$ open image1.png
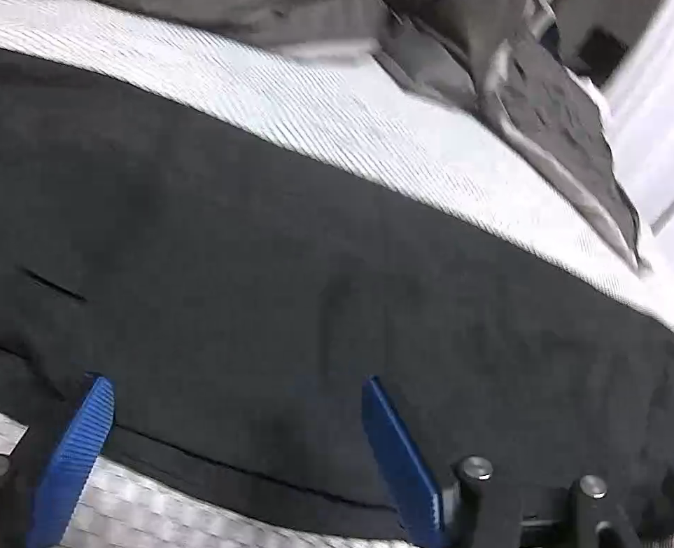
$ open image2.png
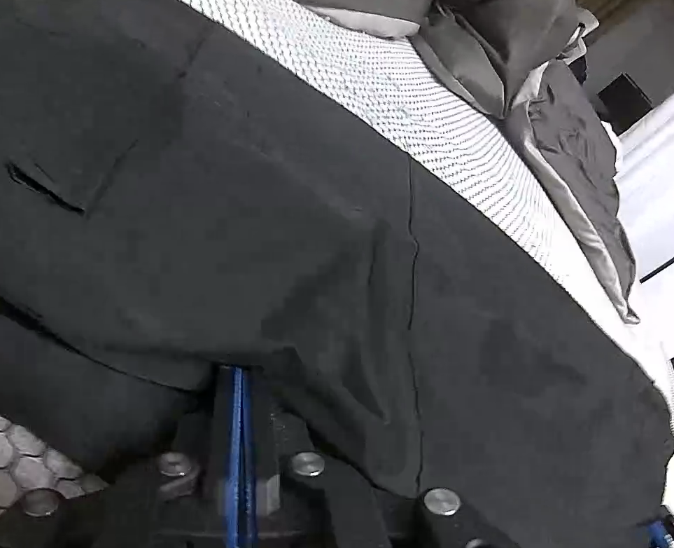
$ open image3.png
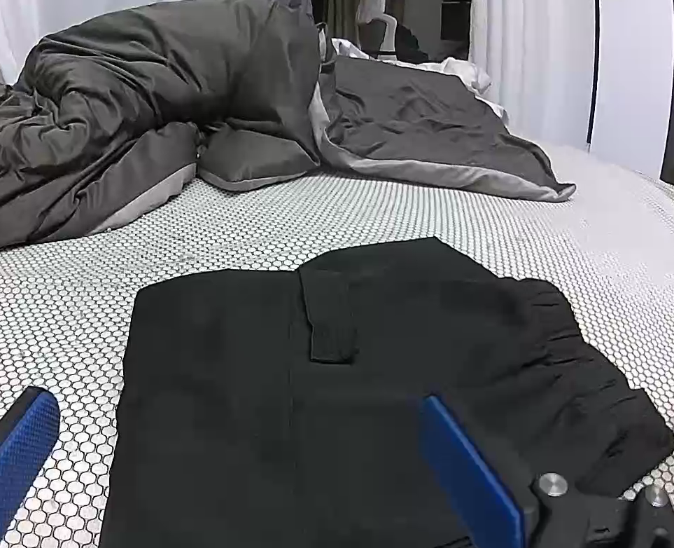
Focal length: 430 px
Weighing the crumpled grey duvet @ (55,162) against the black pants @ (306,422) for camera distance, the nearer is the black pants.
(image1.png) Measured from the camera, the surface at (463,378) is 25.2 cm away.
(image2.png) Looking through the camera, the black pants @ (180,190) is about 14.7 cm away.
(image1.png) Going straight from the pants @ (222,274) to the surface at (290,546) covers 13.0 cm.
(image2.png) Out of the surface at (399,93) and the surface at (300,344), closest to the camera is the surface at (300,344).
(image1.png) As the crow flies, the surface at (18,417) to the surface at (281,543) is 11.2 cm.
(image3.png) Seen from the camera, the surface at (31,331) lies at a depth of 29.1 cm.
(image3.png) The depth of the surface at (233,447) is 20.7 cm.
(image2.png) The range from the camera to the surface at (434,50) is 59.7 cm.
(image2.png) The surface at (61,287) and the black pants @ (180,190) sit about 5.9 cm from each other.
